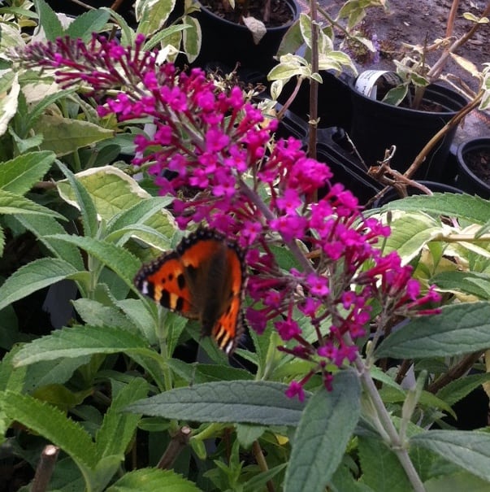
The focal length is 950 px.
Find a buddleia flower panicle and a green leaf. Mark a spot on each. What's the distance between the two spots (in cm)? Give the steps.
Buddleia flower panicle: pixel (251, 198), depth ≈ 38.7 cm
Green leaf: pixel (226, 403), depth ≈ 39.3 cm
Difference across the image ≈ 8.5 cm
Depth difference = 39.3 - 38.7 = 0.6 cm
Distance = √(difference across the image² + depth difference²) = √(8.5² + 0.6²) = 8.5 cm
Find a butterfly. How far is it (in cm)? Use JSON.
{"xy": [201, 284], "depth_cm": 39.9}
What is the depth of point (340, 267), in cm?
39.8
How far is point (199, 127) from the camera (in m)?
0.390
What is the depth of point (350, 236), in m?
0.378
